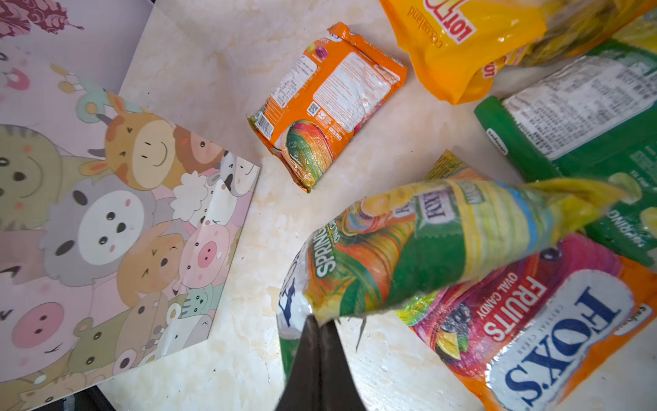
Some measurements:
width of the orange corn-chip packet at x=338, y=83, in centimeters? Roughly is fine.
11 centimeters wide.
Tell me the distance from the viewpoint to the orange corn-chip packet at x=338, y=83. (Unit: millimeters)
The camera is 241 millimeters from the orange corn-chip packet at x=338, y=83.
